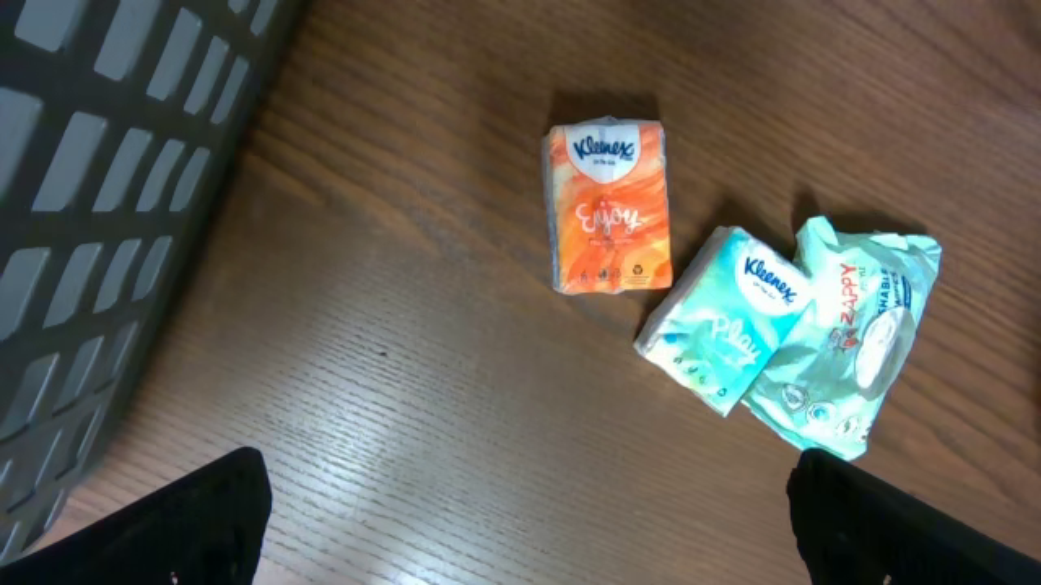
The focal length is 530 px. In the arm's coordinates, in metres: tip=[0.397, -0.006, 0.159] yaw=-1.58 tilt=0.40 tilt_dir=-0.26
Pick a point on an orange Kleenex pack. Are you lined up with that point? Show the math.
Orange Kleenex pack: at (605, 153)
Spot straight below the gripper: (485, 339)
Offset right in the image ≈ 0.051 m
Offset up in the image ≈ 0.086 m
Image right, in the arm's axes = (cos(yaw), sin(yaw)) = (cos(-1.58), sin(-1.58)) = (-0.009, -1.000)
Image up, in the arm's axes = (-sin(yaw), cos(yaw)) = (1.000, -0.009)
Move = offset right × image right + offset up × image up = 0.051 × (-0.009, -1.000) + 0.086 × (1.000, -0.009) = (0.086, -0.052) m
Target = tip + move = (0.397, -0.006) + (0.086, -0.052) = (0.483, -0.058) m
Distance to move = √(0.086² + (-0.052)²) = 0.100 m
Lined up (within 0.02 m)? 0.100 ≥ 0.02, so no
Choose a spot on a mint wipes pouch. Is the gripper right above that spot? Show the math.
Mint wipes pouch: at (815, 397)
Spot straight below the gripper: (485, 339)
Offset right in the image ≈ 0.154 m
Offset up in the image ≈ -0.023 m
Image right, in the arm's axes = (cos(yaw), sin(yaw)) = (cos(-1.58), sin(-1.58)) = (-0.009, -1.000)
Image up, in the arm's axes = (-sin(yaw), cos(yaw)) = (1.000, -0.009)
Move = offset right × image right + offset up × image up = 0.154 × (-0.009, -1.000) + (-0.023) × (1.000, -0.009) = (-0.024, -0.154) m
Target = tip + move = (0.397, -0.006) + (-0.024, -0.154) = (0.373, -0.160) m
Distance to move = √((-0.024)² + (-0.154)²) = 0.156 m
Lined up (within 0.02 m)? 0.156 ≥ 0.02, so no
